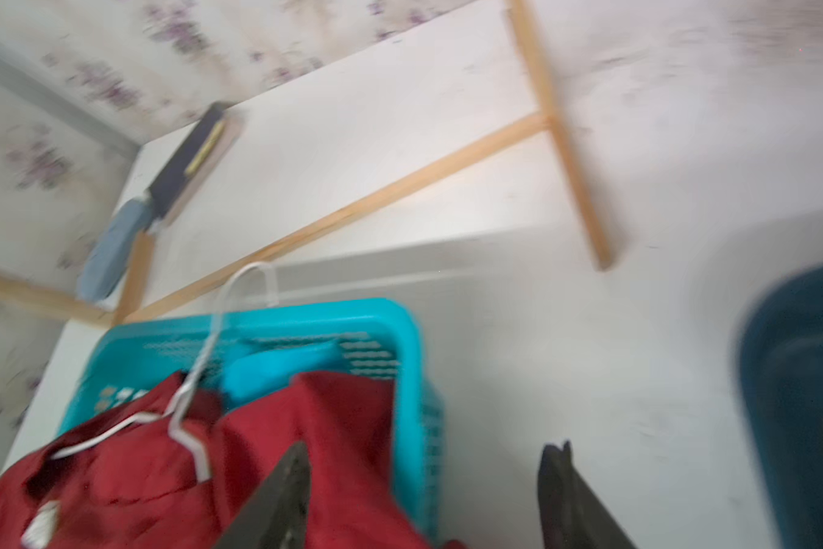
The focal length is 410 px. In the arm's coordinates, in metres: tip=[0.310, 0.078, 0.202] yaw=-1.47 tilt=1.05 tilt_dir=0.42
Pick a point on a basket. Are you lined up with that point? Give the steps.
Basket: pixel (141, 351)
Spot straight below the gripper: (579, 474)
Gap right in the image: about -0.361 m
Gap up in the image: about 0.091 m
Image right, in the arm's axes = (cos(yaw), sin(yaw)) = (cos(-1.47), sin(-1.47)) = (0.101, -0.995)
Image up, in the arm's axes = (-sin(yaw), cos(yaw)) = (0.995, 0.101)
Move = gap right * image right + gap up * image up = -0.361 * (0.101, -0.995) + 0.091 * (0.995, 0.101) = (0.054, 0.368) m
Target = tip + move = (0.310, 0.078) + (0.054, 0.368) = (0.364, 0.446) m
Length of the move = sqrt(0.054^2 + 0.368^2) = 0.372 m
Lined up (within 0.02 m)? 0.372 >= 0.02, so no
